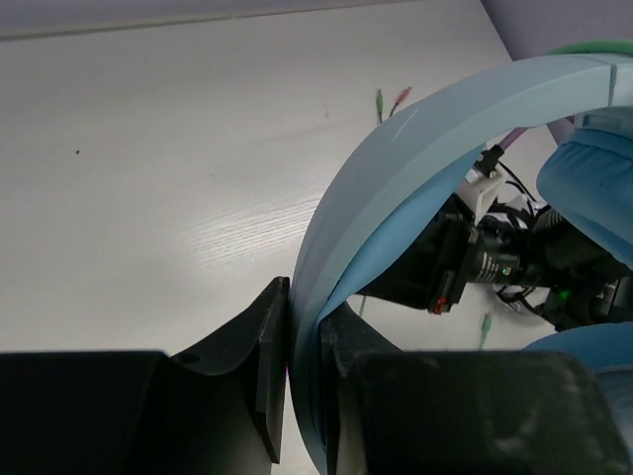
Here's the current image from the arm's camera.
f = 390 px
Question: Where along the depth axis is the spot at column 495, row 58, counting from the camera?
Answer: 77.1 centimetres

Question: The spot at column 495, row 58 and the spot at column 281, row 21: distance?
Answer: 43.9 centimetres

Question: What distance is the spot at column 172, row 235 from the camera at?
Answer: 48.5 centimetres

Question: how about the spot at column 127, row 117, is it farther than 20 centimetres from the camera
Return a boolean.
Answer: True

Question: The spot at column 372, row 178 — depth?
Answer: 9.4 centimetres

Question: The spot at column 34, row 371 vs the spot at column 448, row 144: is the first one farther from the camera? Return a boolean.
Answer: False

Question: From where this photo was taken, how far away is the spot at column 281, row 21?
Answer: 62.8 centimetres

